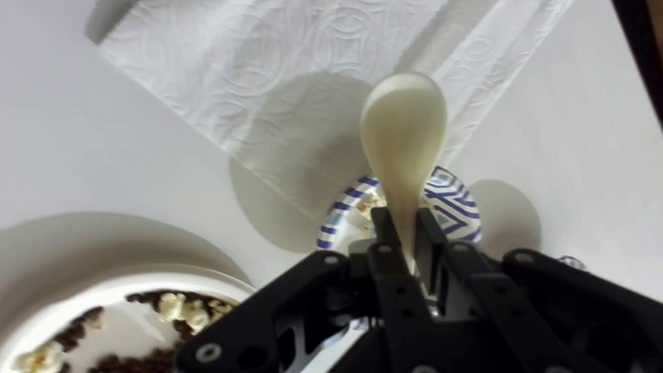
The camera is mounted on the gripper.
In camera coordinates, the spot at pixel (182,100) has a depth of 251 millimetres.
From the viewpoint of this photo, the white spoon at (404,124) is 155 millimetres away.
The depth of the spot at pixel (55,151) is 238 millimetres.
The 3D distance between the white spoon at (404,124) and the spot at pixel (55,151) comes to 219 millimetres.
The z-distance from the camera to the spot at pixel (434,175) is 291 millimetres.
